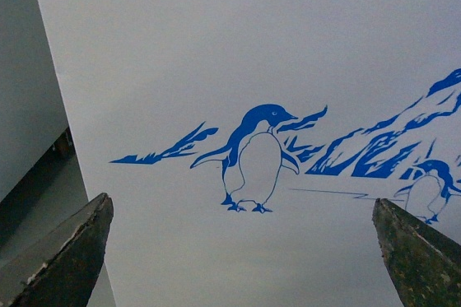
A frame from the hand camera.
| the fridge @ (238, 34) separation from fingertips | 16.7 cm |
